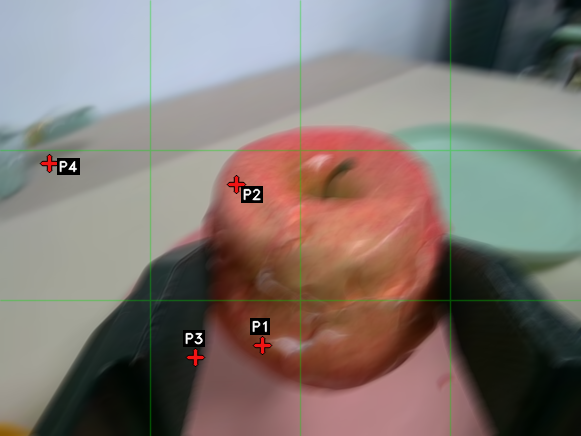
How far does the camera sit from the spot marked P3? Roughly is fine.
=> 79 mm
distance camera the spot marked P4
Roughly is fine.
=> 381 mm
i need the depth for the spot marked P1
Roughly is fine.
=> 81 mm
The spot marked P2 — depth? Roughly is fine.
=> 93 mm
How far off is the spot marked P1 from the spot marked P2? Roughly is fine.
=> 40 mm
